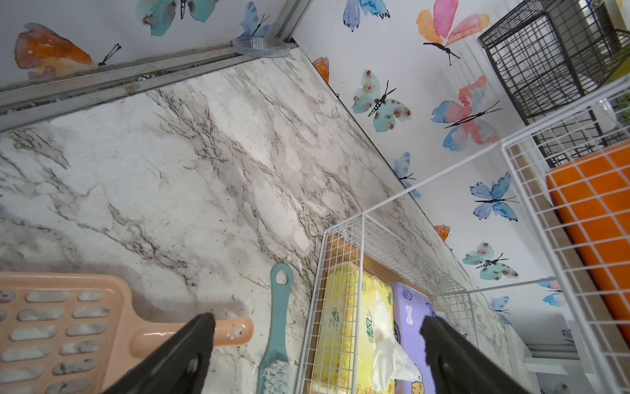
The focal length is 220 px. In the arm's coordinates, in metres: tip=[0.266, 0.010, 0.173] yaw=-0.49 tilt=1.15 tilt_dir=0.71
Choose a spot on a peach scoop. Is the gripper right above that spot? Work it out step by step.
Peach scoop: at (68, 327)
Spot straight below the gripper: (205, 335)
Error right in the picture ≈ -0.092 m
Error up in the picture ≈ 0.003 m
Picture right, in the arm's axes = (cos(yaw), sin(yaw)) = (cos(-0.49), sin(-0.49)) = (0.882, -0.471)
Picture up, in the arm's axes = (-sin(yaw), cos(yaw)) = (0.471, 0.882)
Move = error right × picture right + error up × picture up = -0.092 × (0.882, -0.471) + 0.003 × (0.471, 0.882) = (-0.080, 0.046) m
New position = tip + move = (0.266, 0.010) + (-0.080, 0.046) = (0.186, 0.056) m
Distance to move = √((-0.080)² + 0.046²) = 0.092 m
Lined up (within 0.02 m)? 0.092 ≥ 0.02, so no
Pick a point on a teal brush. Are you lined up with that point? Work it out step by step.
Teal brush: at (278, 324)
Spot straight below the gripper: (205, 335)
Error right in the picture ≈ 0.073 m
Error up in the picture ≈ 0.012 m
Picture right, in the arm's axes = (cos(yaw), sin(yaw)) = (cos(-0.49), sin(-0.49)) = (0.882, -0.471)
Picture up, in the arm's axes = (-sin(yaw), cos(yaw)) = (0.471, 0.882)
Move = error right × picture right + error up × picture up = 0.073 × (0.882, -0.471) + 0.012 × (0.471, 0.882) = (0.070, -0.024) m
New position = tip + move = (0.266, 0.010) + (0.070, -0.024) = (0.336, -0.014) m
Distance to move = √(0.070² + (-0.024)²) = 0.074 m
Lined up (within 0.02 m)? 0.074 ≥ 0.02, so no
